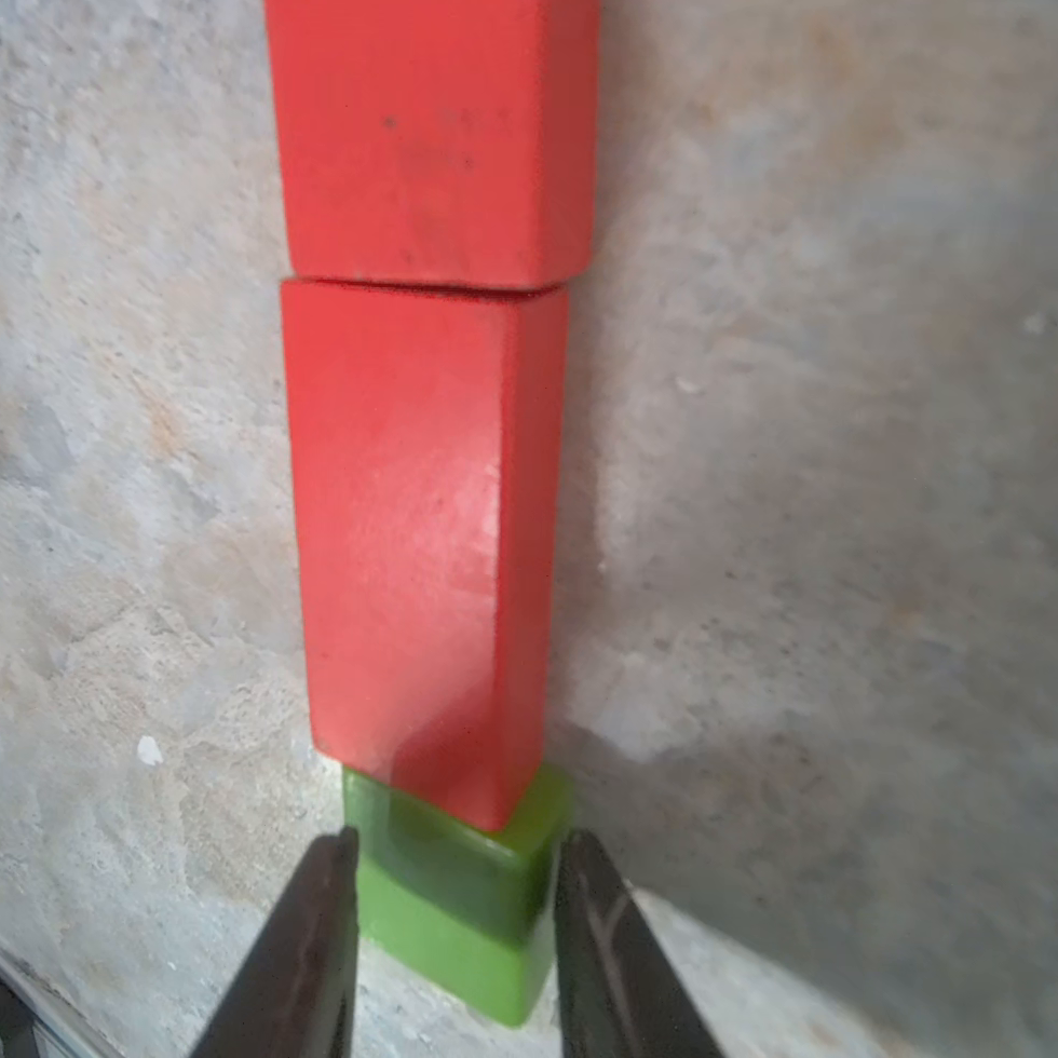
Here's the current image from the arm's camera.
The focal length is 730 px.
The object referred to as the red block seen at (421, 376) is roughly 5.9 cm long.
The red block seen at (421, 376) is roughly 3.0 cm across.
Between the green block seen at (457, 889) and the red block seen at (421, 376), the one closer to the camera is the red block.
